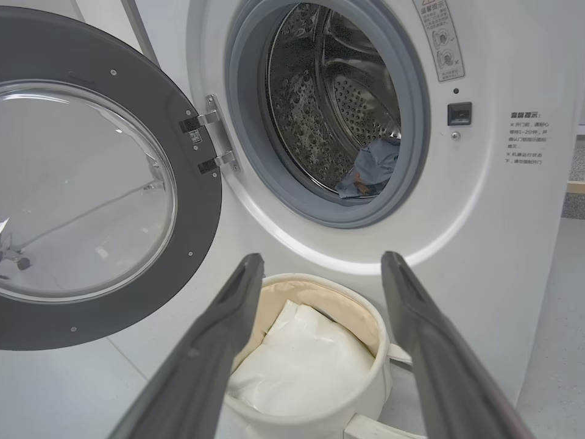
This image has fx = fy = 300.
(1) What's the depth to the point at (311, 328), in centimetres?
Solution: 55.1 cm
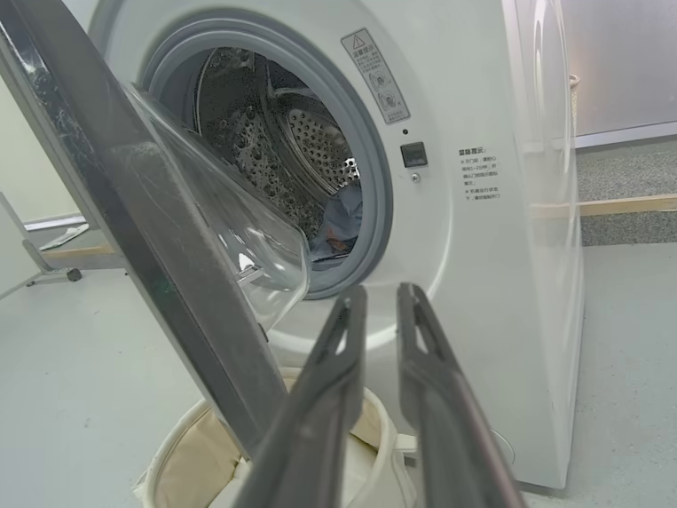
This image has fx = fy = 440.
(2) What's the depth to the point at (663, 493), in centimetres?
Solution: 49.3 cm
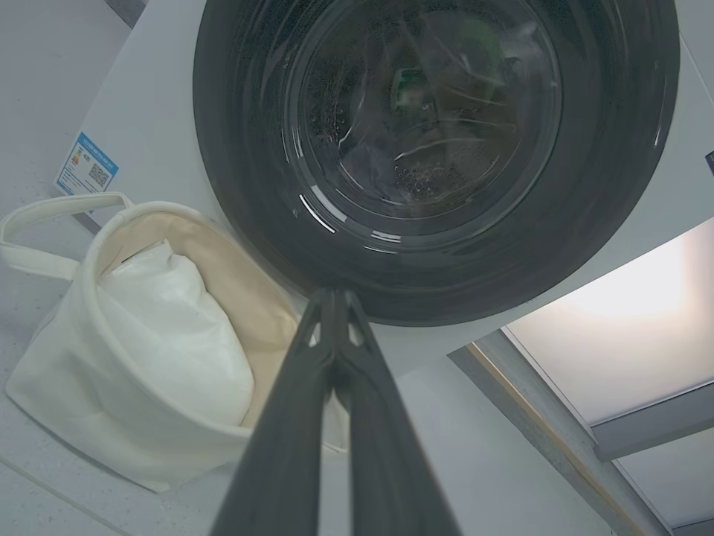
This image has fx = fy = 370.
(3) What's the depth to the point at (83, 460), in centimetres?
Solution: 39.6 cm
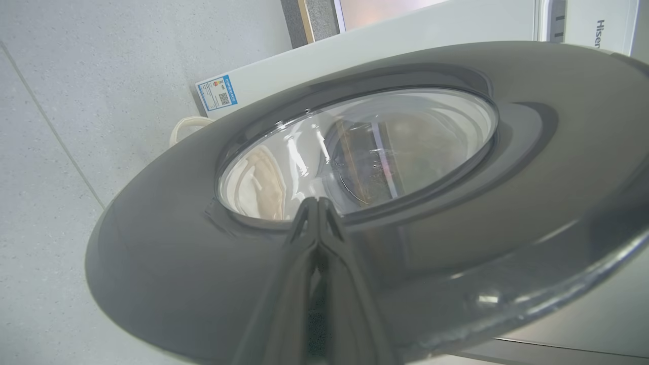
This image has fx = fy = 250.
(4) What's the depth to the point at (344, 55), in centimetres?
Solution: 34.3 cm
